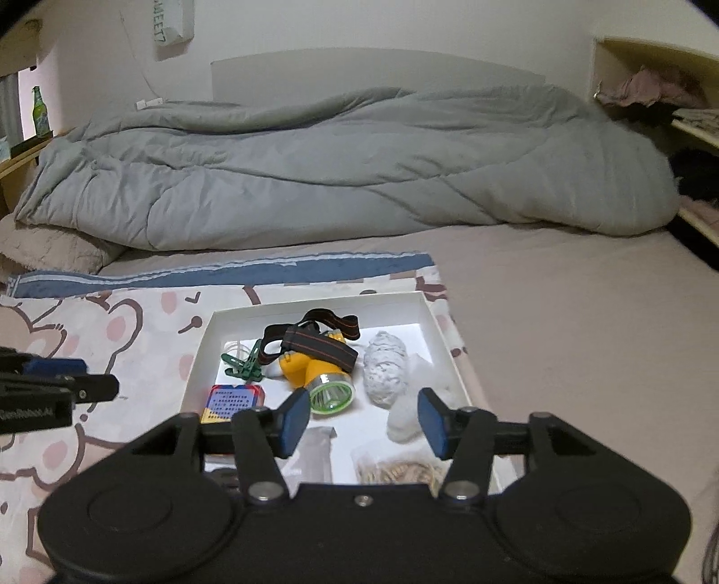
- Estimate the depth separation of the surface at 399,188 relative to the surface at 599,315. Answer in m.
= 0.163
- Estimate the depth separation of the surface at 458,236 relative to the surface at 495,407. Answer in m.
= 0.290
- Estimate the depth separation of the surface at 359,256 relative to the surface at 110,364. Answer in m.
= 0.192
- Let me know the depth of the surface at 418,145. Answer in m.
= 0.620
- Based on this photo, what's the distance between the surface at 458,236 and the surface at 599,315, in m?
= 0.310
